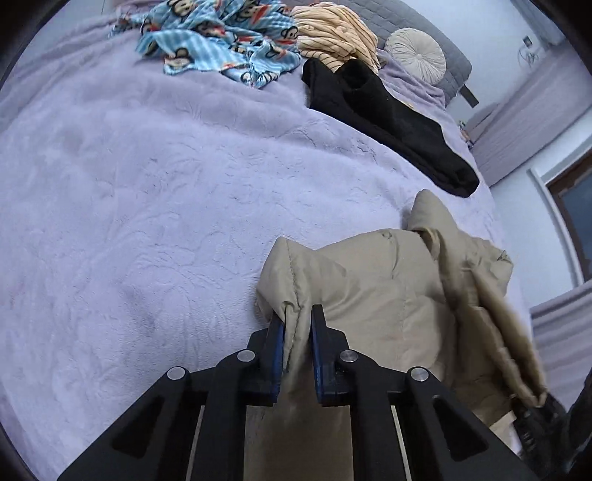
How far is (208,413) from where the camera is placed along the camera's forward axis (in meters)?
0.048

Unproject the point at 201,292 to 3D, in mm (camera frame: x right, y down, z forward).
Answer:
(-65, 26, 142)

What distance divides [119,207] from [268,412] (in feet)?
0.572

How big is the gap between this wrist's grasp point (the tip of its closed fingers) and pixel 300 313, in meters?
0.016

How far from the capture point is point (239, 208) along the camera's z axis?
18.3cm

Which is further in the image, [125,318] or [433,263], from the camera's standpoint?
[433,263]

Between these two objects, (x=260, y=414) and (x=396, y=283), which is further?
(x=396, y=283)

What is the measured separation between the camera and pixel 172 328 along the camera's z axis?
124 mm

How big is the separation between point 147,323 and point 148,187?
0.350 feet

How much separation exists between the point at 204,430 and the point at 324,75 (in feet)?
1.476

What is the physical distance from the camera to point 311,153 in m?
0.250

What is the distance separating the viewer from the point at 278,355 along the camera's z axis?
0.084 meters

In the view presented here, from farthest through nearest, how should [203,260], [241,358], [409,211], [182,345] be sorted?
[409,211]
[203,260]
[182,345]
[241,358]

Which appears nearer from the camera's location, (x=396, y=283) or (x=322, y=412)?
(x=322, y=412)

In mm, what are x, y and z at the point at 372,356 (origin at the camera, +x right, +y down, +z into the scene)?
(46, 64, 126)

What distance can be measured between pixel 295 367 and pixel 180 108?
263 mm

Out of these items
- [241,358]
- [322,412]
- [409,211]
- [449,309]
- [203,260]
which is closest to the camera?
[241,358]

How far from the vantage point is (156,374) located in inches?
4.17

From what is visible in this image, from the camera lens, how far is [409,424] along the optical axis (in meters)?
0.051

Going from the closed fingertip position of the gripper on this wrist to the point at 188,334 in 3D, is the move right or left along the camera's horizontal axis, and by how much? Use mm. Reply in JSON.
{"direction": "left", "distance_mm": 70}

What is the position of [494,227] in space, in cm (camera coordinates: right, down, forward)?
(61.9, -8.1, 52.0)

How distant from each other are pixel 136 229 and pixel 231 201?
0.267 ft

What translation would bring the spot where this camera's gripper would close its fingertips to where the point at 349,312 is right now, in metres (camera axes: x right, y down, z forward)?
(0.032, 0.002, 0.005)

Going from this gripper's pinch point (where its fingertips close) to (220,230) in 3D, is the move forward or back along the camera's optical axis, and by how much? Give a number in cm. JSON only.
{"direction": "forward", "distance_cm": 3.7}

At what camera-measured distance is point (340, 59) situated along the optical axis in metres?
0.458

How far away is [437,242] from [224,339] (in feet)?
0.719

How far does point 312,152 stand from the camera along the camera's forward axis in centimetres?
25.1
